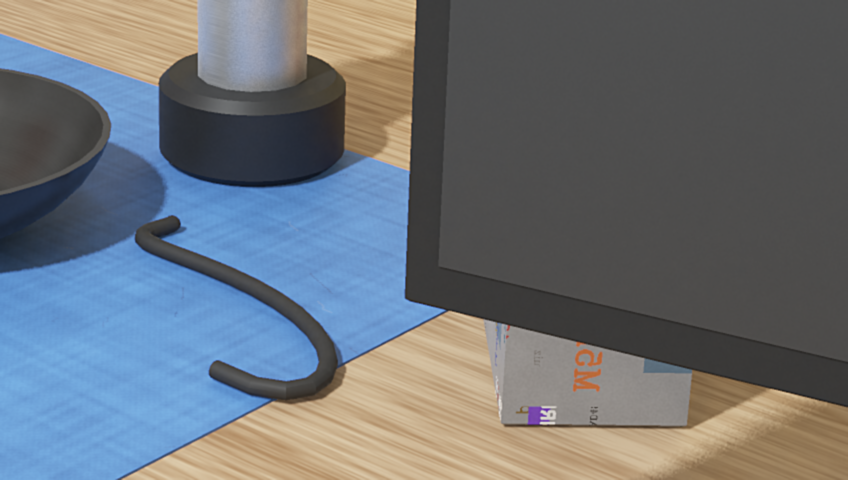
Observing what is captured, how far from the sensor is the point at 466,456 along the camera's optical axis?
24.94 inches

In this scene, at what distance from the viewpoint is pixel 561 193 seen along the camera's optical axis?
49.0 cm

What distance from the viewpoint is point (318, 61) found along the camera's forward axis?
84.9 cm

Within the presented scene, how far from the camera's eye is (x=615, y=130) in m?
0.478

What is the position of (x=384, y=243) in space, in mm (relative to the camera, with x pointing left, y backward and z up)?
(14, -773, -1)

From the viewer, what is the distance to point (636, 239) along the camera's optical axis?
48.6cm

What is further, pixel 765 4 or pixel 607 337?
pixel 607 337

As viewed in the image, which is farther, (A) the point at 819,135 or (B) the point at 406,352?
(B) the point at 406,352

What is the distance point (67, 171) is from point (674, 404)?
8.98 inches

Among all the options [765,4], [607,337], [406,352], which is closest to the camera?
[765,4]

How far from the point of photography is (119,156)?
0.841m

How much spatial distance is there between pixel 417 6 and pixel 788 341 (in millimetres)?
115

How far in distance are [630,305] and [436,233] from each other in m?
0.051

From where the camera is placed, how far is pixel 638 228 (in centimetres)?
48.5

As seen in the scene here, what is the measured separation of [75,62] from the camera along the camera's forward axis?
0.942m

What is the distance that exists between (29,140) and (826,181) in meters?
0.424

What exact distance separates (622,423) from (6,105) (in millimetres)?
300

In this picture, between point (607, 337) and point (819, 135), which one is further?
point (607, 337)

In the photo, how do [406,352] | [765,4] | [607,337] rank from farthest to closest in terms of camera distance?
[406,352]
[607,337]
[765,4]

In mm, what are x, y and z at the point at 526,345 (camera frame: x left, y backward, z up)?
(-31, -639, -32)

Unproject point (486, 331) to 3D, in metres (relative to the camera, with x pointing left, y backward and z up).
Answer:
(-0.021, -0.703, -0.030)

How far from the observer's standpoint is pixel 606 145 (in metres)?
0.481

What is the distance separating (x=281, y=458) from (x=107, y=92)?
322mm
